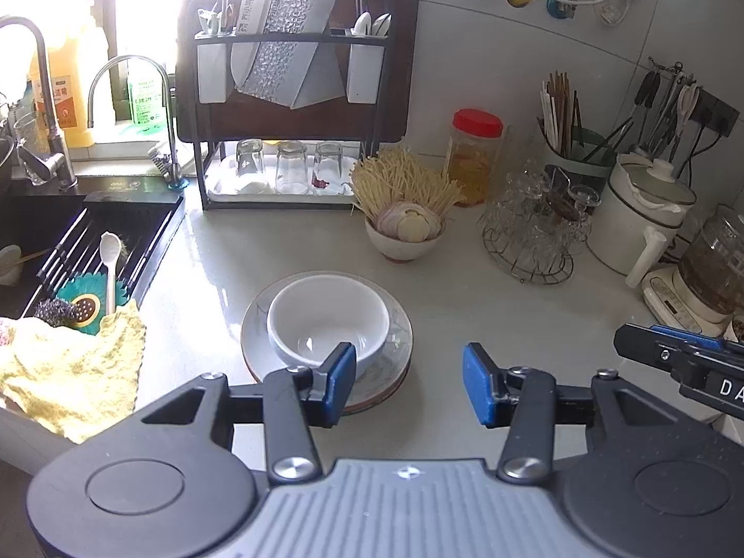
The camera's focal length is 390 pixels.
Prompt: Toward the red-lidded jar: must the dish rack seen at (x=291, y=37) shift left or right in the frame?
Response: Right

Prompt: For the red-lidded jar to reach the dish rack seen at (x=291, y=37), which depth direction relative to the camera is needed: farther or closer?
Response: Closer

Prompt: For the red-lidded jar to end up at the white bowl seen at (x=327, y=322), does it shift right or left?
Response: Left

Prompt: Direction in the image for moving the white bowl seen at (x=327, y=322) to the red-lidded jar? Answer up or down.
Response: Up

